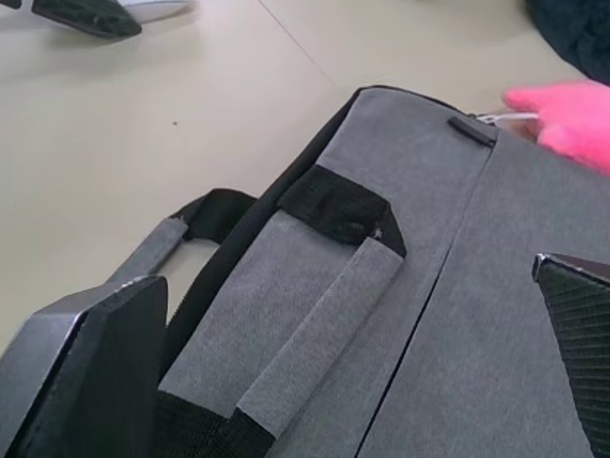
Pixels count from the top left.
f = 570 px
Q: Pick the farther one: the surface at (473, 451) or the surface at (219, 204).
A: the surface at (219, 204)
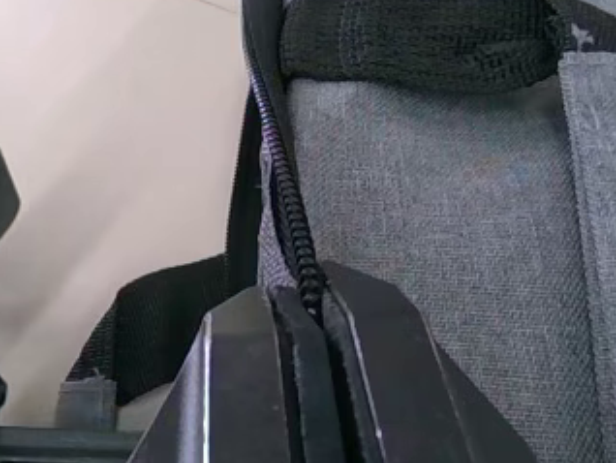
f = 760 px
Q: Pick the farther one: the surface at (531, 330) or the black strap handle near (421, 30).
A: the black strap handle near (421, 30)
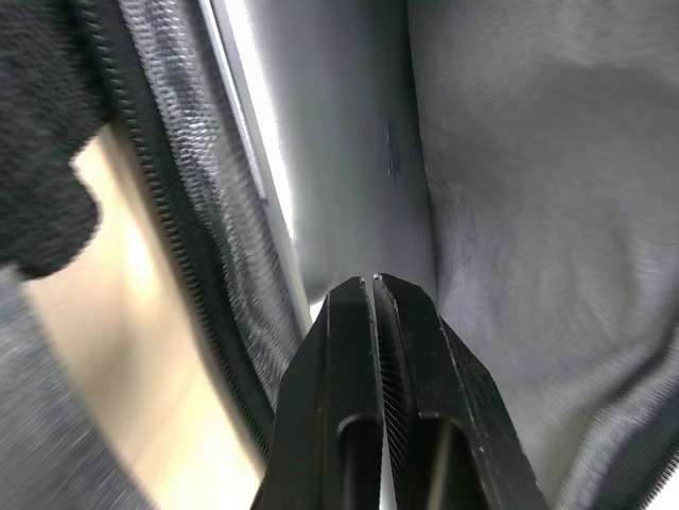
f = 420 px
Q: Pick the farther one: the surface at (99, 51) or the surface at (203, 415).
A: the surface at (203, 415)
